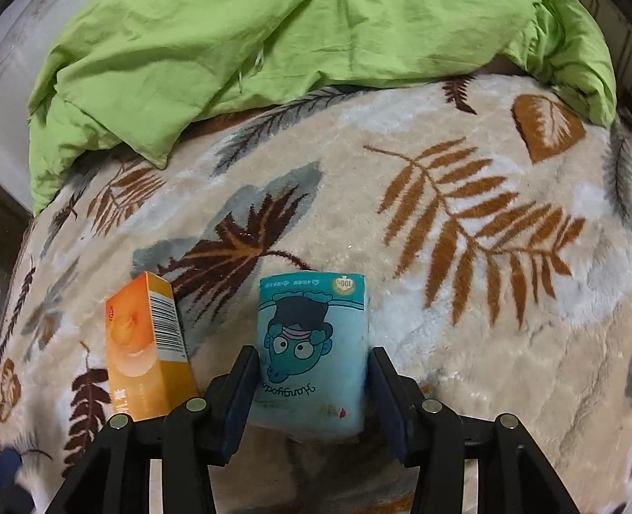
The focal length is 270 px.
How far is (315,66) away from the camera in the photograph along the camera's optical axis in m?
0.251

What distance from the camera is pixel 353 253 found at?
0.151 m

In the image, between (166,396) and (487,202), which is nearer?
(166,396)

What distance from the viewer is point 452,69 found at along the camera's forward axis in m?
0.227

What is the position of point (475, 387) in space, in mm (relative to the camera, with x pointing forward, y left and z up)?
(99, -74, -58)

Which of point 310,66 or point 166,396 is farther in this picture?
point 310,66

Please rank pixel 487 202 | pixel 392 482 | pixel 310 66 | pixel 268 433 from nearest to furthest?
pixel 392 482 < pixel 268 433 < pixel 487 202 < pixel 310 66

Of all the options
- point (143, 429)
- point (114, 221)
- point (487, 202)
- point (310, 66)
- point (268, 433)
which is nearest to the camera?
point (143, 429)

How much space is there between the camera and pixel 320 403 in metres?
0.095

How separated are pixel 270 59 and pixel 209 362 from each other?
0.977 feet

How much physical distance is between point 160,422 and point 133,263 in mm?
162

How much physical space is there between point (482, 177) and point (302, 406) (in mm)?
177

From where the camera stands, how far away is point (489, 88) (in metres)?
0.224

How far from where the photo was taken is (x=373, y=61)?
232mm

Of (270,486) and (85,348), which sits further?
(85,348)

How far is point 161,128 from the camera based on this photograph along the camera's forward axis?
0.753ft

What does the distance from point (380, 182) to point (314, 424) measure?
14.7 centimetres

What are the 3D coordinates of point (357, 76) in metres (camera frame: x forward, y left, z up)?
(0.243, -0.045, 0.194)

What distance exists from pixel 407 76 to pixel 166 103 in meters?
0.252

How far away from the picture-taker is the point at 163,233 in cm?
19.5

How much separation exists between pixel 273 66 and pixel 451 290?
0.282 metres

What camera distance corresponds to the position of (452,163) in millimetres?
171

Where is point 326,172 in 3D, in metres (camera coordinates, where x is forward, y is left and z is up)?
(0.188, -0.008, 0.060)
